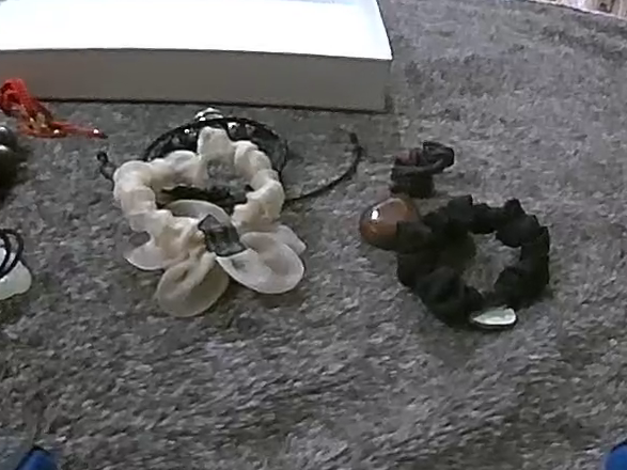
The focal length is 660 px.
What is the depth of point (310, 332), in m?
0.243
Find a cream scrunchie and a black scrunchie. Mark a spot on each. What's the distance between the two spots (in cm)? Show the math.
Cream scrunchie: at (198, 246), depth ≈ 25.0 cm
Black scrunchie: at (423, 246), depth ≈ 26.5 cm
Gap across the image ≈ 8.8 cm
Depth gap = 26.5 - 25.0 = 1.5 cm
Distance = √(gap across the image² + depth gap²) = √(8.8² + 1.5²) = 8.9 cm
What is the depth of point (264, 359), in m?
0.231
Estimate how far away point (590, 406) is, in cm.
22.5
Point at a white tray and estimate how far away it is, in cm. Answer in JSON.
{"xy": [168, 24], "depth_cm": 46.0}
